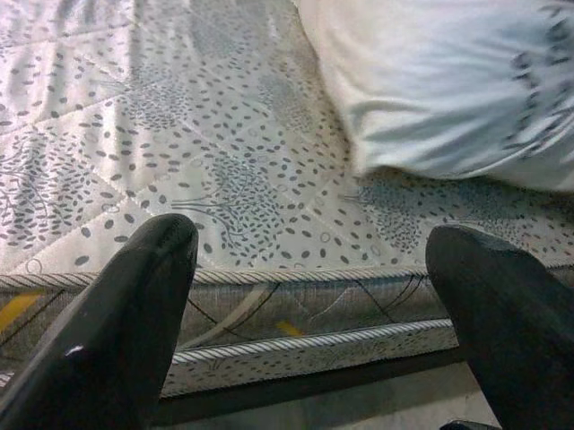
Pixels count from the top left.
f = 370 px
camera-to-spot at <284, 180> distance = 332mm
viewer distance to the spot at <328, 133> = 416mm
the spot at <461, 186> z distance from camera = 428mm
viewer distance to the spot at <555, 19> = 294mm
